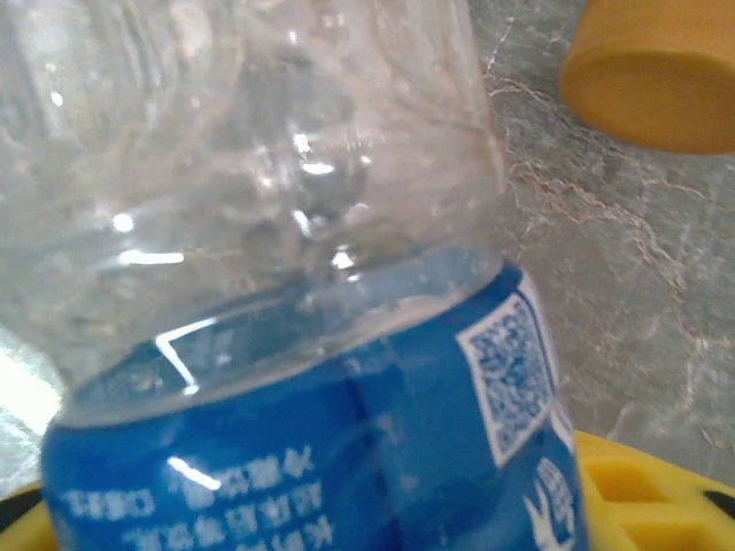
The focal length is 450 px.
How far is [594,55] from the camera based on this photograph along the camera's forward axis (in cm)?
7.9

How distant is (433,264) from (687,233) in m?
0.065

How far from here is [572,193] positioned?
10.8 centimetres

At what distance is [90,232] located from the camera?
3.96 inches

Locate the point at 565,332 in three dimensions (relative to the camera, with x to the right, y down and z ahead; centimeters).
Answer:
(4.7, 1.5, 10.9)

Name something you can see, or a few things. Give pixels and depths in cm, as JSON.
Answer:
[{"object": "QR-coded blue-label bottle", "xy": [299, 459], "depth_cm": 4.9}]

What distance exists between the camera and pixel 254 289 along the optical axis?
0.343 ft

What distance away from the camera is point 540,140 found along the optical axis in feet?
0.350

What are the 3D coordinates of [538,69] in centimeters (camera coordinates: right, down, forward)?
(4.0, -4.8, 10.6)

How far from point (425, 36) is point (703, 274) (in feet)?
0.296

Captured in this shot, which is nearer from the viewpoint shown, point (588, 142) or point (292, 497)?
point (292, 497)

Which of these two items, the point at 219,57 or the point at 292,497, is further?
the point at 219,57

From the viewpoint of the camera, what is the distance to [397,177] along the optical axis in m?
0.104

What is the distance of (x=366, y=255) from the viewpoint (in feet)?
0.346

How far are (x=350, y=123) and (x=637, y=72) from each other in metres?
0.057

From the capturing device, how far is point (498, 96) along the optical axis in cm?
10.6

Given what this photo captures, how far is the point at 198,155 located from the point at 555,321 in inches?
3.64
